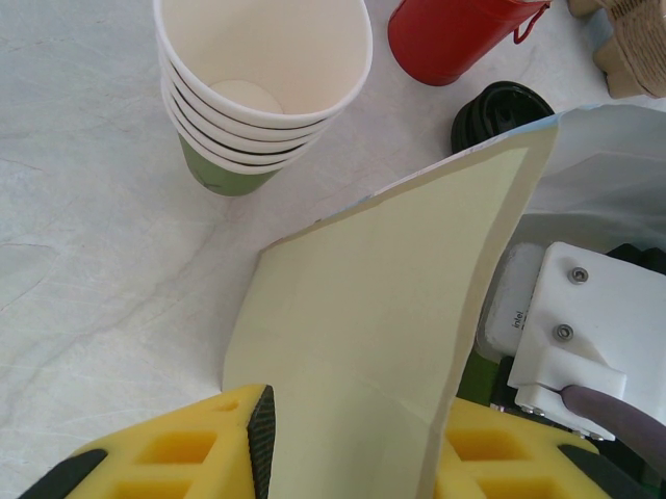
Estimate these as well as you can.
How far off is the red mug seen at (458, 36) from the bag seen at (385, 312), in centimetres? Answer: Roughly 32 cm in a straight line.
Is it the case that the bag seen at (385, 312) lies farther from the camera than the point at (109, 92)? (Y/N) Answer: N.
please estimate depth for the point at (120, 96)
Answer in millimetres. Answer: 303 mm or so.
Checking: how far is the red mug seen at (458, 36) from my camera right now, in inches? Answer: I'd say 13 in.
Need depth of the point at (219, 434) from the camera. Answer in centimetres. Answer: 7 cm or so.
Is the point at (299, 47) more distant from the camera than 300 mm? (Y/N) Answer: N.
